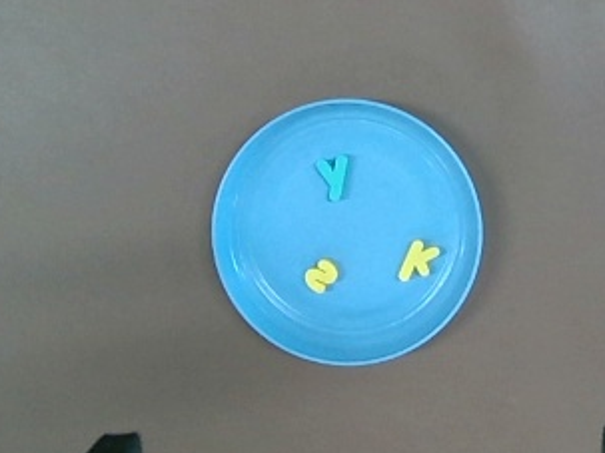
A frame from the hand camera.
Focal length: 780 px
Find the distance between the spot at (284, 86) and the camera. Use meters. Around 0.583 m.
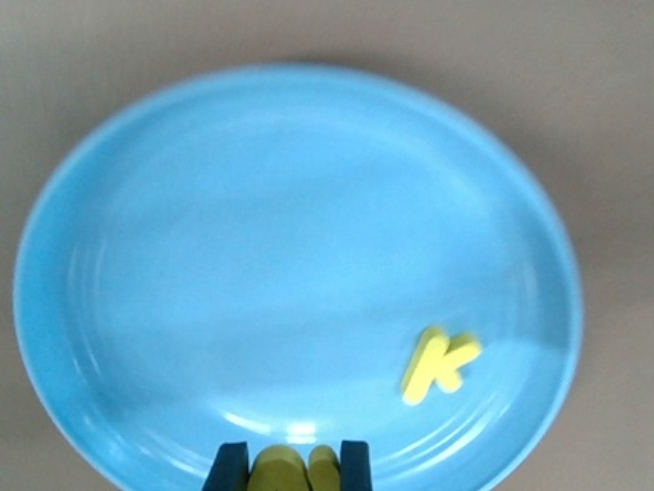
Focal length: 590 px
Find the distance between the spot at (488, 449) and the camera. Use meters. Around 0.237 m.
